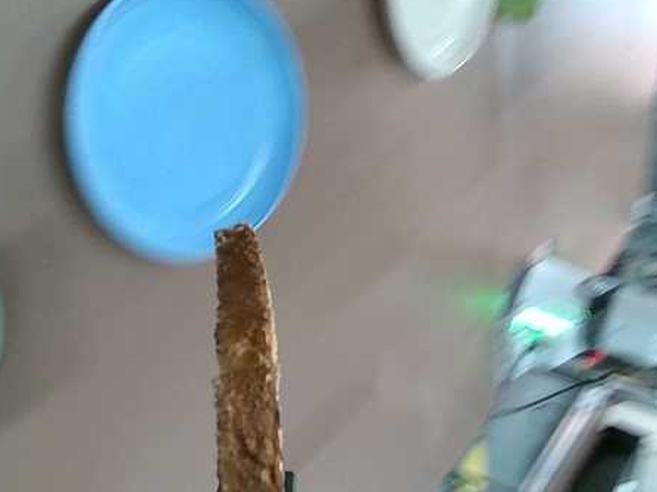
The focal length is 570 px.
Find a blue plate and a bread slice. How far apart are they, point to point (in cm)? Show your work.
Blue plate: pixel (187, 100), depth: about 41.9 cm
Bread slice: pixel (246, 334), depth: about 13.6 cm
Gap across the image: about 16.5 cm
Depth gap = 41.9 - 13.6 = 28.3 cm
Total distance = sqrt(gap across the image^2 + depth gap^2) = sqrt(16.5^2 + 28.3^2) = 32.8 cm
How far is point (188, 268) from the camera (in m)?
0.468
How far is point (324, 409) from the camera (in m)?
0.671
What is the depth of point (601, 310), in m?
0.940
